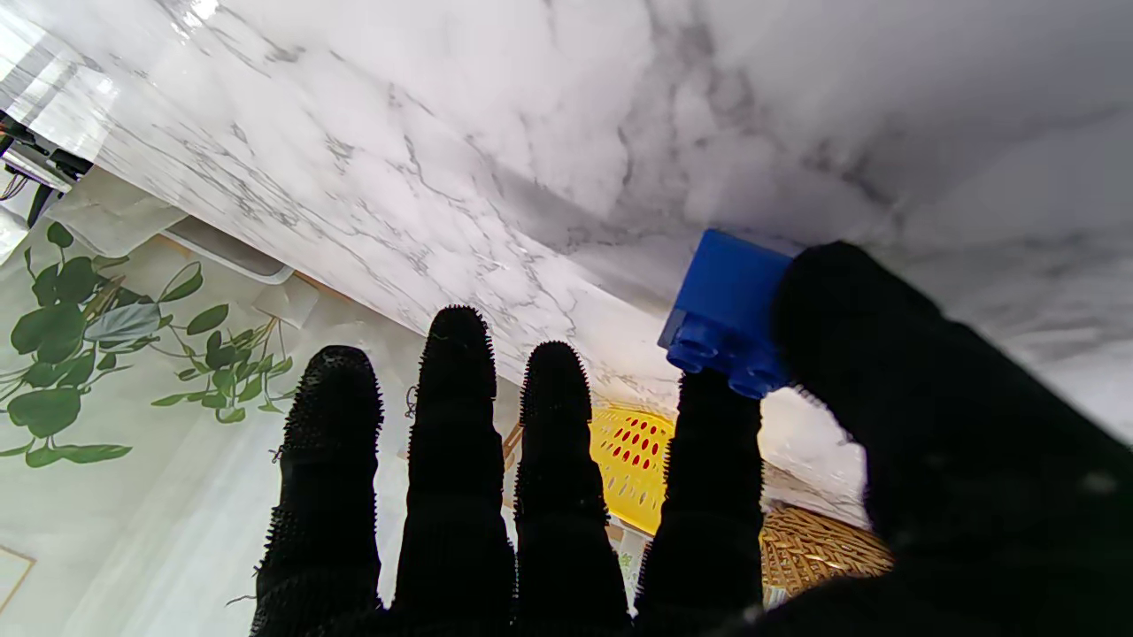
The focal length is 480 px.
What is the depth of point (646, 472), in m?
0.30
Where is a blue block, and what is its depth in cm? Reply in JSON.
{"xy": [726, 305], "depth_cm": 8.8}
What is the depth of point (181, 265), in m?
0.68
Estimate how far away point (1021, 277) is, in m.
0.08
